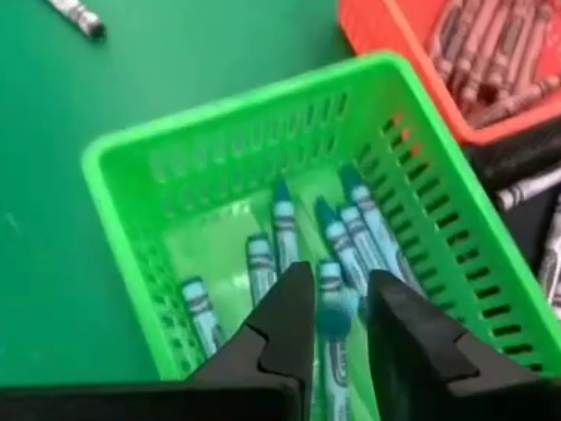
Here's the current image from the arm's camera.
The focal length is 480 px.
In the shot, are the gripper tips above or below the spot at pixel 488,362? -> Above
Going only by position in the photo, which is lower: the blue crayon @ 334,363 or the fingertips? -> The blue crayon @ 334,363
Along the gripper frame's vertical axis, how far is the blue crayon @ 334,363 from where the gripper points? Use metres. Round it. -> Down by 0.07 m
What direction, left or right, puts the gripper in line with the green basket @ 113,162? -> Left
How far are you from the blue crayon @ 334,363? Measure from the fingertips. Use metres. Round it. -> ~0.09 m
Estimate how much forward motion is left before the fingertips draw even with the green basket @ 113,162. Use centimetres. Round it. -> ~5 cm
